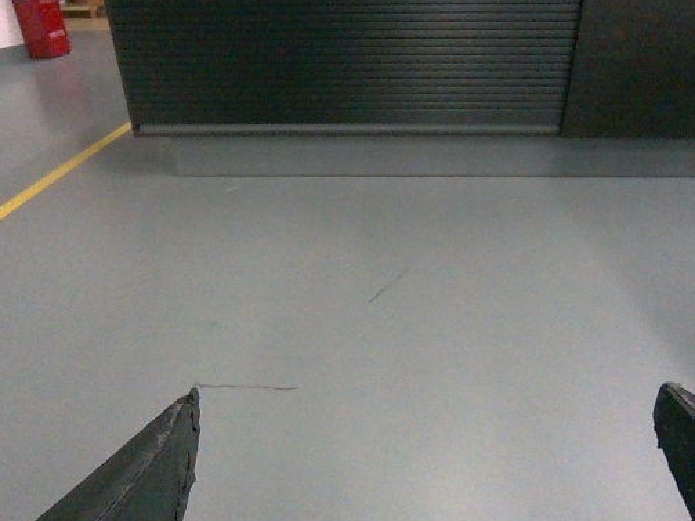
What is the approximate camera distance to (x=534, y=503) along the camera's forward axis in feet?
2.481

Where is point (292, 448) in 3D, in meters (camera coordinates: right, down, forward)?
(-0.086, 0.296, 0.860)

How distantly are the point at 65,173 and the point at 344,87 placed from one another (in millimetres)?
1056

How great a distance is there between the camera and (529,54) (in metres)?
1.644

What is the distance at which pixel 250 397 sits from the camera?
0.961m

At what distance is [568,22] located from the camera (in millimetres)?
1596

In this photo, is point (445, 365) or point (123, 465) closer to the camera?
point (123, 465)

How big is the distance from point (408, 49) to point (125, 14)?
840 mm

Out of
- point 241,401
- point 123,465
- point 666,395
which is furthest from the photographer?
point 241,401

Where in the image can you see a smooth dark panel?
[691, 38]

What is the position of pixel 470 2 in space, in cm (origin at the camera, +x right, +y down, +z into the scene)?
(35.3, -73.9, 159.3)

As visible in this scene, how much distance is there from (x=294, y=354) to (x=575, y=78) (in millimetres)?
1220

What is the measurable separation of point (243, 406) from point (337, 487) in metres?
0.233

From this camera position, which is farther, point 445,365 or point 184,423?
point 445,365

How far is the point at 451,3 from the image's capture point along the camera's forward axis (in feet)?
5.243

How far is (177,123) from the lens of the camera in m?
1.815

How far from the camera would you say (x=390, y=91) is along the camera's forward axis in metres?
1.724

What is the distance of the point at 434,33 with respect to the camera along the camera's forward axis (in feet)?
5.374
